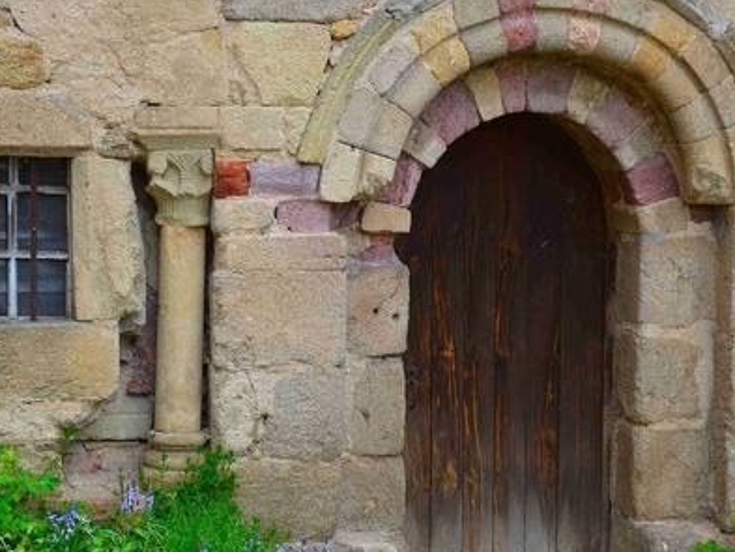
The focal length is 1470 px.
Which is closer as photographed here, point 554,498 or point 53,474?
point 53,474

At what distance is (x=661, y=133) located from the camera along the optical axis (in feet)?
20.5

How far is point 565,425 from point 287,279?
1630 mm

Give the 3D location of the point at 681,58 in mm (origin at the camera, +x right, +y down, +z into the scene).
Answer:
(1259, -872, 6013)

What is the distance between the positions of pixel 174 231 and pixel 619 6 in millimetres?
1977

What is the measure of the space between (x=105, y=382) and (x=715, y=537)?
2618mm

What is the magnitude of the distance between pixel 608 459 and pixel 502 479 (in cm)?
47

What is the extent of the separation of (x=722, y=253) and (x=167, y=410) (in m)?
2.40

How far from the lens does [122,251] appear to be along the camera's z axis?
5.64 metres

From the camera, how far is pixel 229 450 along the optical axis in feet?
18.7

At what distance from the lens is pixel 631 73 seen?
6060 mm

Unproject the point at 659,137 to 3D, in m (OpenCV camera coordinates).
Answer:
(1.22, -0.58, 6.26)

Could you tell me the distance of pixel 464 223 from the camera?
21.2 feet

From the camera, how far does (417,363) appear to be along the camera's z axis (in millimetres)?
6409

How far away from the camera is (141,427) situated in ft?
19.1

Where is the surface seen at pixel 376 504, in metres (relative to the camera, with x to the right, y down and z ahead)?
(0.04, 0.93, 6.01)

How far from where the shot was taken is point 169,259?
5701 millimetres

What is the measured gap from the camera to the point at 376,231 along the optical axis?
5.95 metres

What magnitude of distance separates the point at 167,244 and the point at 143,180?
0.94 feet
